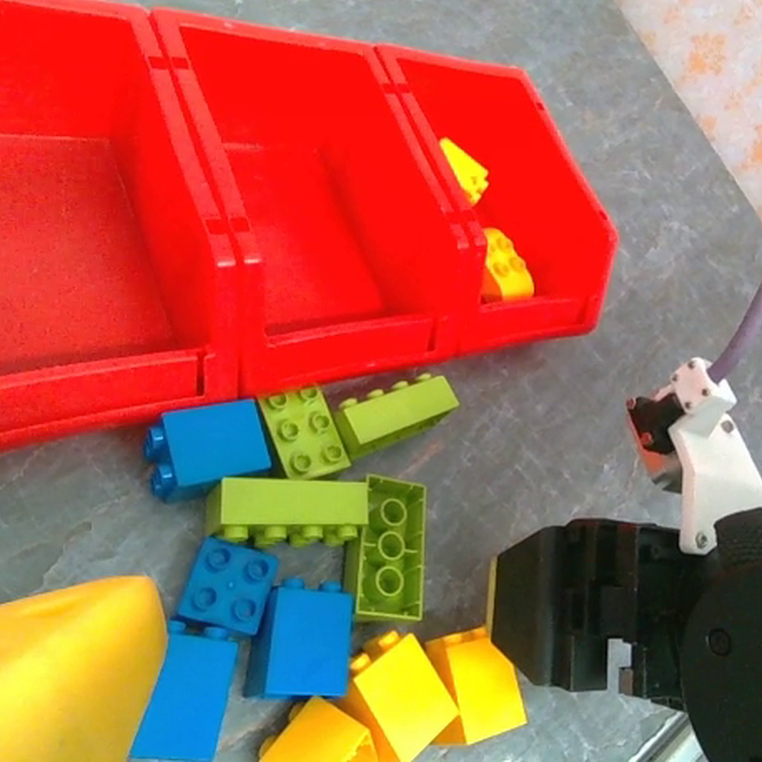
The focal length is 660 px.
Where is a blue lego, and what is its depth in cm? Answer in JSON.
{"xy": [198, 446], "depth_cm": 26.5}
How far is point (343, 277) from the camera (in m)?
0.382
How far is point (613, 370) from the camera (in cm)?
47.5
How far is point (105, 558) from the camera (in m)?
0.259
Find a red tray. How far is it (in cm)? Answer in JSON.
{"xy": [90, 270], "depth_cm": 30.5}
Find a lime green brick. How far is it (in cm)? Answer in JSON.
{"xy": [386, 554], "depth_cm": 30.8}
